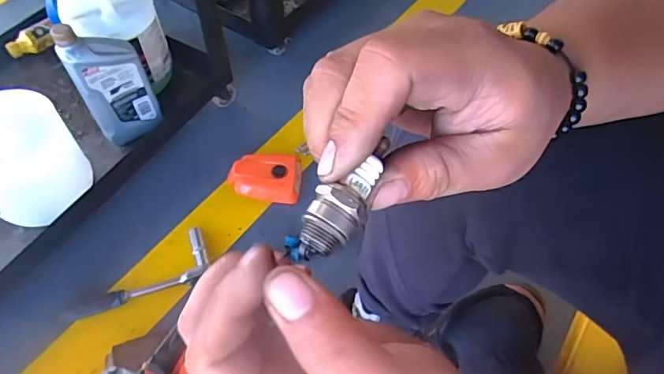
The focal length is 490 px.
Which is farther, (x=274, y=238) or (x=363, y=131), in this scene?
(x=274, y=238)

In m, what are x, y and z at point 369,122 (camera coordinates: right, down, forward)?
(0.012, -0.021, 0.163)

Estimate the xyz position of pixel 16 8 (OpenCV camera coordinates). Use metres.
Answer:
(-0.748, -0.423, 1.165)

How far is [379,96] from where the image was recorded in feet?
0.53

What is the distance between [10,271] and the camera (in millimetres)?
745

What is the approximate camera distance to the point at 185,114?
3.142 feet

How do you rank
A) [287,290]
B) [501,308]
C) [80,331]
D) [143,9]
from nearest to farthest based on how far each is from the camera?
[287,290]
[501,308]
[80,331]
[143,9]

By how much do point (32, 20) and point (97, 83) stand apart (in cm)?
38.2

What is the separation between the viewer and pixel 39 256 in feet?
2.54

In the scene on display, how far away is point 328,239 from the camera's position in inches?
6.59

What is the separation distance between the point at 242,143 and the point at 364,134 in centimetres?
85.5

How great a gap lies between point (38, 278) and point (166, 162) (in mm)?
280

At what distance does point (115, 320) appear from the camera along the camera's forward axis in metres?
0.75

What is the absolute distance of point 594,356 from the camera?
582 mm

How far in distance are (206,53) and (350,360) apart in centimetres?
91.7

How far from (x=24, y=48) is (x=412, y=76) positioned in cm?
108.5

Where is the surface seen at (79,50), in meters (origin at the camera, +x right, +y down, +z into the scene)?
(-0.378, -0.205, 0.735)

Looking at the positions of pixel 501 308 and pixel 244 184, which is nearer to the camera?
pixel 501 308

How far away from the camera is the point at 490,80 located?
17.7cm

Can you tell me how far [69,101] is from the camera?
953 mm

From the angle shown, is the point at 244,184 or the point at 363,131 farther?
the point at 244,184

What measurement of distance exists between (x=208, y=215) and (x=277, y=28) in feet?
1.37

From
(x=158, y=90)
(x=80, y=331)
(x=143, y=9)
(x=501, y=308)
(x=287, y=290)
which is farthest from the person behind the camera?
(x=158, y=90)
